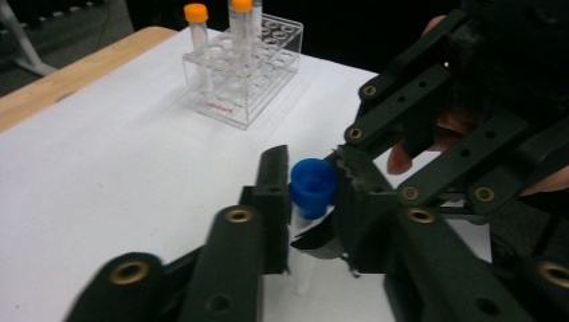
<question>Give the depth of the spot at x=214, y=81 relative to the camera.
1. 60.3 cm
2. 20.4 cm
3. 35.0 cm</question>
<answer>3.</answer>
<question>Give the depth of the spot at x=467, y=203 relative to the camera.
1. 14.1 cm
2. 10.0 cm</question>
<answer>2.</answer>
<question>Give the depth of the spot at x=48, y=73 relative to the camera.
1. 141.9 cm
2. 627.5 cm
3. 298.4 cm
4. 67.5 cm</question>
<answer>1.</answer>
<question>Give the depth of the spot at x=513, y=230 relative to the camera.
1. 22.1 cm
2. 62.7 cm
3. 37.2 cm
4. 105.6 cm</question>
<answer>4.</answer>
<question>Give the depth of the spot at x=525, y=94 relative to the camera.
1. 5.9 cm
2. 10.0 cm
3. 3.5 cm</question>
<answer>2.</answer>
